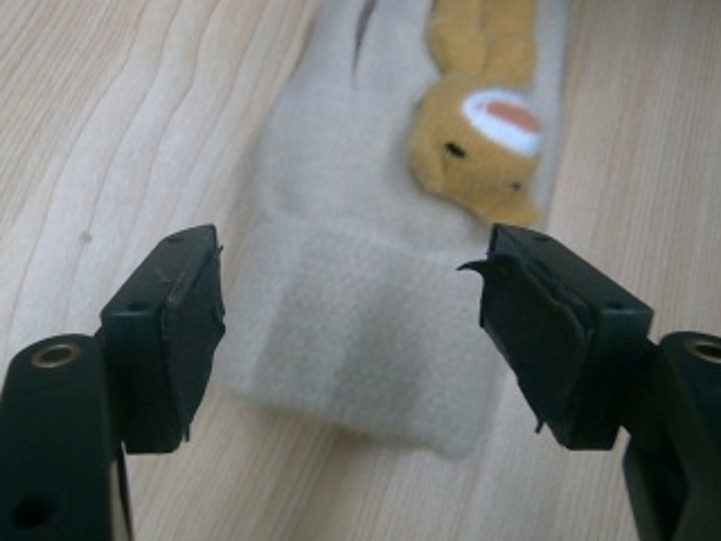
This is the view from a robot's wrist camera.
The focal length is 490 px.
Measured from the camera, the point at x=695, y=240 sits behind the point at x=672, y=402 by 133 mm.
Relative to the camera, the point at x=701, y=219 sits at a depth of 201 mm.
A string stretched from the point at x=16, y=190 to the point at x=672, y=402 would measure 191 mm.
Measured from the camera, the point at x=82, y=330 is 150 mm away.
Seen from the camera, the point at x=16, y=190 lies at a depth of 160 mm.
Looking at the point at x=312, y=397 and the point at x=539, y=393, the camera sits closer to the point at x=539, y=393.
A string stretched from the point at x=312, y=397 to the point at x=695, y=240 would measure 161 mm.
